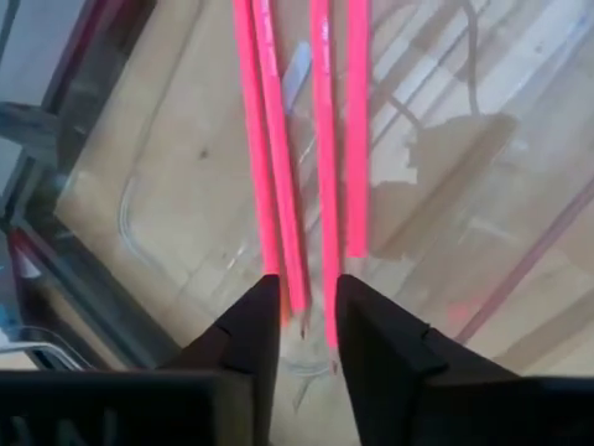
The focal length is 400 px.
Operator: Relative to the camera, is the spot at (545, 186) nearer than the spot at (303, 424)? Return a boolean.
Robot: True
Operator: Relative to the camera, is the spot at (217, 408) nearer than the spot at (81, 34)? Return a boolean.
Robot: True
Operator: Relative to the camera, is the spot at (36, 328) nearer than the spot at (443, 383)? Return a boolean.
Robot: False
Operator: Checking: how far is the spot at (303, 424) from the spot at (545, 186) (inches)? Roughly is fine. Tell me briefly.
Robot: As the crow flies, the spot at (303, 424) to the spot at (545, 186) is 6 in.
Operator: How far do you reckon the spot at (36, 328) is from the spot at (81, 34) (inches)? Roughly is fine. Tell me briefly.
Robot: The spot at (81, 34) lies at a distance from the spot at (36, 328) of about 7 in.
